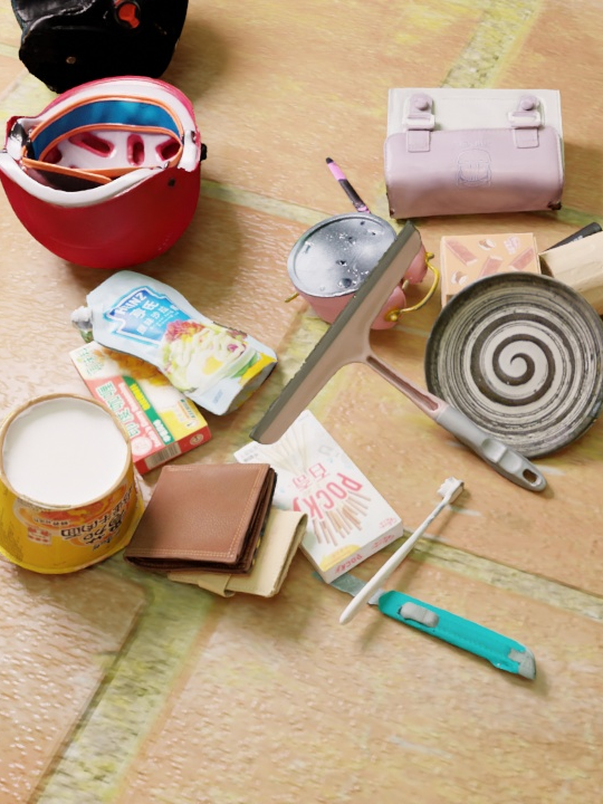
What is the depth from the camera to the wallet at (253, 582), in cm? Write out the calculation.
Edges: (189, 584), (304, 513)
True size across the line of sight ≈ 11.8 cm
Apparent size = √((304 − 189)² + (584 − 513)²) = 135 px
Focal length ≈ 1020 px
Distance = focal length × true size ÷ apparent size = 1020 × 11.8 ÷ 135 = 89.2 cm
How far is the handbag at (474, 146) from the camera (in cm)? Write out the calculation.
Edges: (383, 153), (563, 153)
True size across the line of sight ≈ 20.1 cm
Apparent size = 563 − 383 = 180 px
Distance = focal length × true size ÷ apparent size = 1020 × 20.1 ÷ 180 = 113.9 cm
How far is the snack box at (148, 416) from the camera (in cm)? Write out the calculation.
Edges: (89, 342), (163, 465)
True size across the line of sight ≈ 14.0 cm
Apparent size = √((163 − 89)² + (465 − 342)²) = 144 px
Distance = focal length × true size ÷ apparent size = 1020 × 14.0 ÷ 144 = 99.2 cm
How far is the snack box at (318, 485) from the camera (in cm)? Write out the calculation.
Edges: (253, 441), (349, 570)
True size across the line of sight ≈ 14.7 cm
Apparent size = √((349 − 253)² + (570 − 441)²) = 161 px
Distance = focal length × true size ÷ apparent size = 1020 × 14.7 ÷ 161 = 93.1 cm
